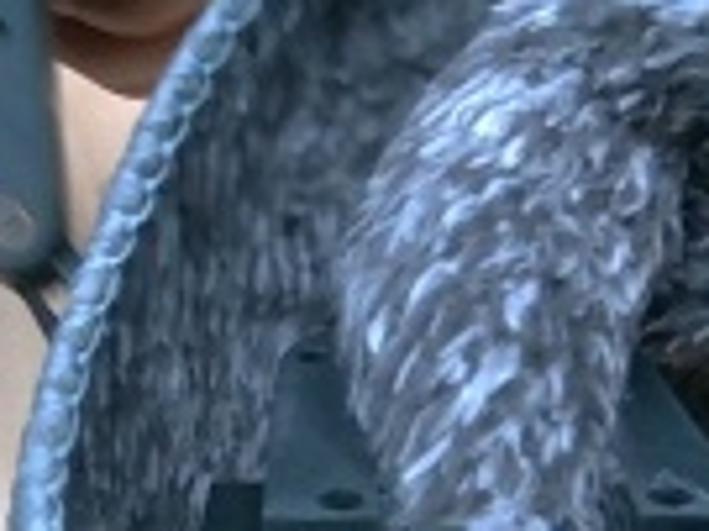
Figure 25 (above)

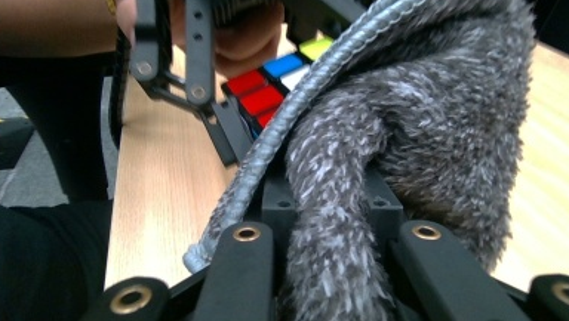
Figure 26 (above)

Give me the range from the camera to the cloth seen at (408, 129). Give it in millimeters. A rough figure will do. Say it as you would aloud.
eighty-three millimetres

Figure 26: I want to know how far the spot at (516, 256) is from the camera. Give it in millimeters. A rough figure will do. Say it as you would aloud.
two hundred fifteen millimetres

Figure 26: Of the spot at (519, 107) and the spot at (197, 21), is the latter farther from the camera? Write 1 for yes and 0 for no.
1

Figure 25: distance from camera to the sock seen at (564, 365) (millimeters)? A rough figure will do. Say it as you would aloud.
seventy-eight millimetres

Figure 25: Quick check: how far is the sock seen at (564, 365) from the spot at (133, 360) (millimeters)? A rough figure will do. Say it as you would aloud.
thirty-six millimetres

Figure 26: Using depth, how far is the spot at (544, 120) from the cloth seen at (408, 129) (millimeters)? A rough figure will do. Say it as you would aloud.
three hundred fifty-three millimetres

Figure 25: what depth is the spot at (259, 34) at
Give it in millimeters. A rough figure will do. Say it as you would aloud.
ninety-three millimetres

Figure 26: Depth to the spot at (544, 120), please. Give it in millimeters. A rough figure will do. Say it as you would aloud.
three hundred thirty-four millimetres

